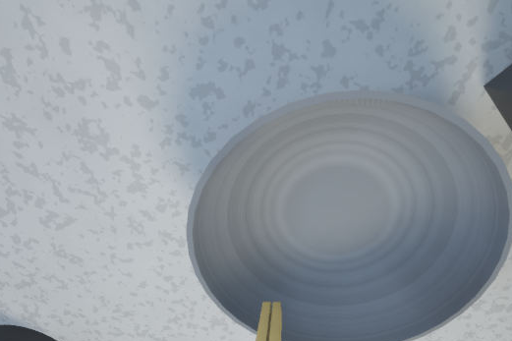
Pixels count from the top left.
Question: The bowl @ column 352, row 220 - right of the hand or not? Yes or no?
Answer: yes

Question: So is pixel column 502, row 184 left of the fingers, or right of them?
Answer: right

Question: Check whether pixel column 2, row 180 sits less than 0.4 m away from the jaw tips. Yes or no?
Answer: yes

